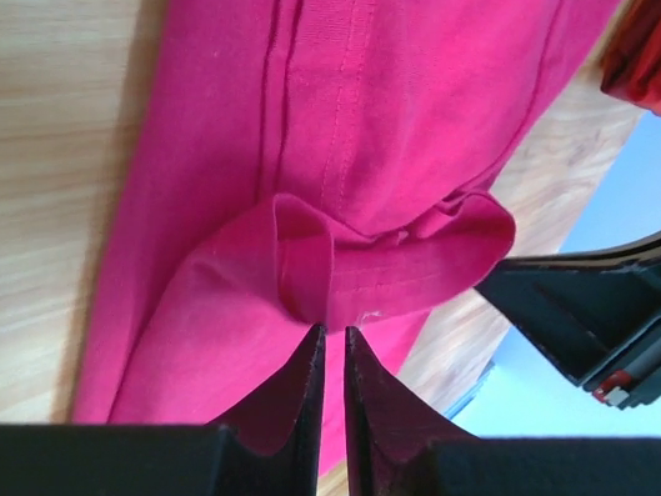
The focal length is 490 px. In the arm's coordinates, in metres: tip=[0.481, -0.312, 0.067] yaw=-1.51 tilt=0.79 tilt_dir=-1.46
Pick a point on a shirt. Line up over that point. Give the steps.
Shirt: pixel (404, 80)
Where the gripper would land: (283, 294)
Gap right in the image ≈ 0.059 m
Gap up in the image ≈ 0.051 m
Image right, in the arm's axes = (cos(yaw), sin(yaw)) = (cos(-1.51), sin(-1.51)) = (0.061, -0.998)
Image up, in the arm's axes = (-sin(yaw), cos(yaw)) = (0.998, 0.061)
Move = gap right · image right + gap up · image up = 0.059 · (0.061, -0.998) + 0.051 · (0.998, 0.061) = (0.054, -0.056) m
New position = tip + move = (0.481, -0.312) + (0.054, -0.056) = (0.535, -0.368) m
Length of the move = √(0.054² + (-0.056)²) = 0.078 m
Lined up before moving (within 0.02 m)? 0.078 ≥ 0.02, so no
